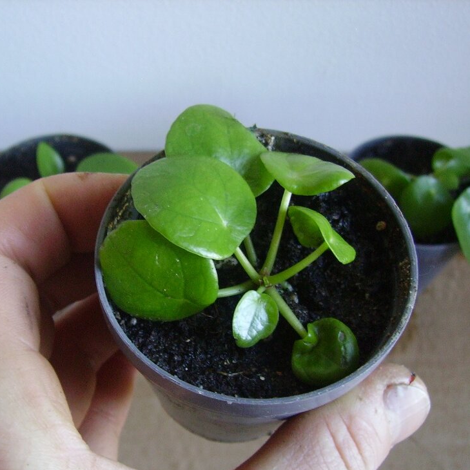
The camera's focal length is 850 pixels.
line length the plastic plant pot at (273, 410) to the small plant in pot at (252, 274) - 3.6 cm
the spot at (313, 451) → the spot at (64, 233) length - 10.3 cm
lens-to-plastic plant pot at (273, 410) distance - 20.1 cm
